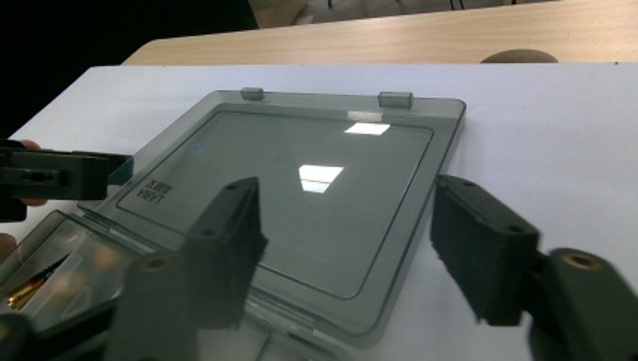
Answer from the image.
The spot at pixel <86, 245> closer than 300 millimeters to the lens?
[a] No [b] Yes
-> b
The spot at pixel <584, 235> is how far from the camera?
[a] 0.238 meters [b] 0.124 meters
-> b
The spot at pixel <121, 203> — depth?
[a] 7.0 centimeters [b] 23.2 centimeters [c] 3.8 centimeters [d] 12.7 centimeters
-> b
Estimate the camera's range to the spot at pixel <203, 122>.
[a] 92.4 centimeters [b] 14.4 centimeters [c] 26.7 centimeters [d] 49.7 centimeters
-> c
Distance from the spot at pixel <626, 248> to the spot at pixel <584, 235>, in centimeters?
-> 1.2 centimeters
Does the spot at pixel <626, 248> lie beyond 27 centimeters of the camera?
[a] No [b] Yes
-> a
